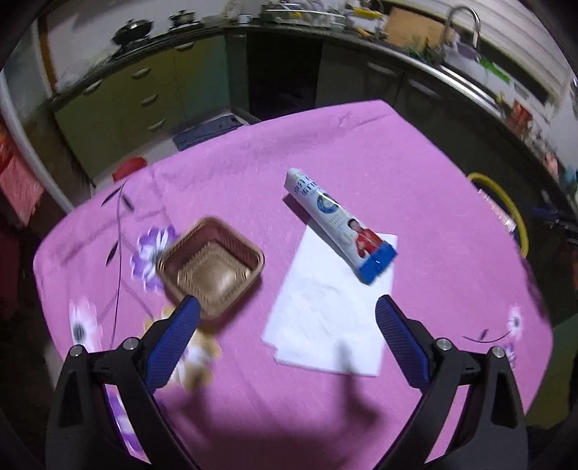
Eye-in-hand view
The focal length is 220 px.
Seen from the camera, point <200, 131> lies further off than point <119, 306> by about 135.2 centimetres.
From where the picture was taken, point <147, 307> is about 16.1 centimetres away.
Looking through the camera, point <427, 377> is about 5.4 centimetres away.
Measured from the camera, the closer of point <456, 309> and point <384, 110> is point <456, 309>.
Point <427, 377> lies at a distance from point <384, 110> of about 41.2 centimetres.
Point <263, 356> appears at a camera distance of 15.0 centimetres.
